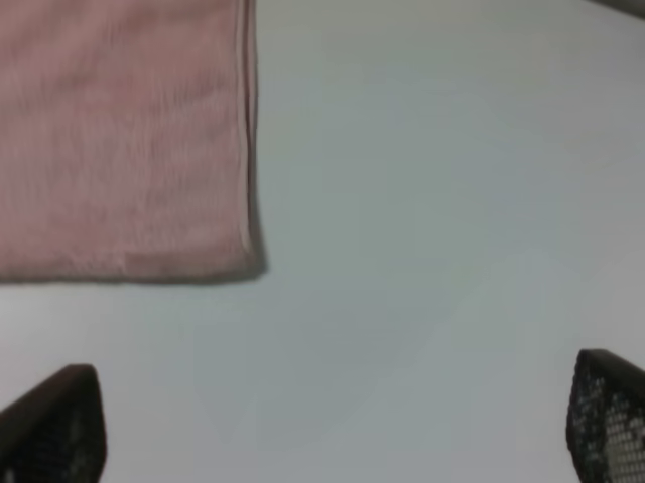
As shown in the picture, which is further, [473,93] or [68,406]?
[473,93]

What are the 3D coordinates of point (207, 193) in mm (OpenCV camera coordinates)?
(-76, -32, 398)

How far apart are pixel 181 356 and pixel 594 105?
376mm

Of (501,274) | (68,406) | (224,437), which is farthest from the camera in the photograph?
(501,274)

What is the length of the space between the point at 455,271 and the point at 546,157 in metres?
0.13

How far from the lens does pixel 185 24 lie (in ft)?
1.45

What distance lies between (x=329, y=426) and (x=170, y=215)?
0.17m

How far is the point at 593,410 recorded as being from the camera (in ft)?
0.35

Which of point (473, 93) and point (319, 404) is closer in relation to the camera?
point (319, 404)

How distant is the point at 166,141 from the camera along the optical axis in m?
0.41

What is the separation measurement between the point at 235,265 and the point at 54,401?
0.29 metres

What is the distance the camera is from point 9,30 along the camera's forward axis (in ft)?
1.36

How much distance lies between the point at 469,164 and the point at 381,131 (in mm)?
70

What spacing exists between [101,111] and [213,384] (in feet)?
0.63

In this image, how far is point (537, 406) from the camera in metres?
0.41

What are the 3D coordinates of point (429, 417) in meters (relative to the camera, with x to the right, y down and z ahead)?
(0.067, 0.112, 0.396)

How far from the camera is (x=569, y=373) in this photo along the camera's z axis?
16.68 inches

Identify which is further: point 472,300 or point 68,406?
point 472,300

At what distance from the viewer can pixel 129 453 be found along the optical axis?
1.166 feet

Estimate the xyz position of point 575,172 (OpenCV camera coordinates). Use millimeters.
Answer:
(193, -54, 477)

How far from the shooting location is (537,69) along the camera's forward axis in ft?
1.65

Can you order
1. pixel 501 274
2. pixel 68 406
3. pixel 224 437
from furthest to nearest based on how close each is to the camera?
1. pixel 501 274
2. pixel 224 437
3. pixel 68 406

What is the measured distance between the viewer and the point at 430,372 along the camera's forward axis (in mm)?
404
